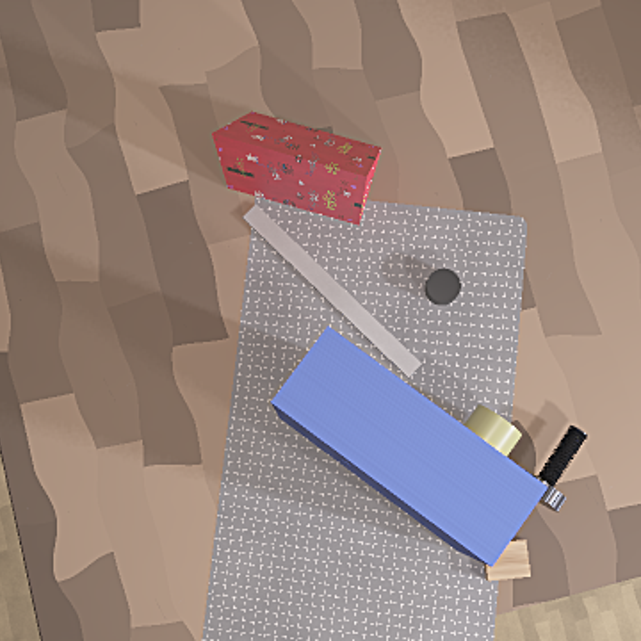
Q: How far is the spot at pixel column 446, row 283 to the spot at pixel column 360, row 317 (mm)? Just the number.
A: 87
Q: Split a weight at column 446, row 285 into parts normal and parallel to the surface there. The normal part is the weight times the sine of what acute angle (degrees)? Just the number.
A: 90
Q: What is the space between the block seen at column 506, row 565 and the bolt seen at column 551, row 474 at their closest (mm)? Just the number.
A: 37
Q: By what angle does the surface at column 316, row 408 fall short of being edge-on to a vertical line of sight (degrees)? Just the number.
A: 90
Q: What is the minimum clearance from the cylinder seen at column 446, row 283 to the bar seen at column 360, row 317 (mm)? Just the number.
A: 50
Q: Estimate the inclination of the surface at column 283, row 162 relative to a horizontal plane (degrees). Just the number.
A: 89
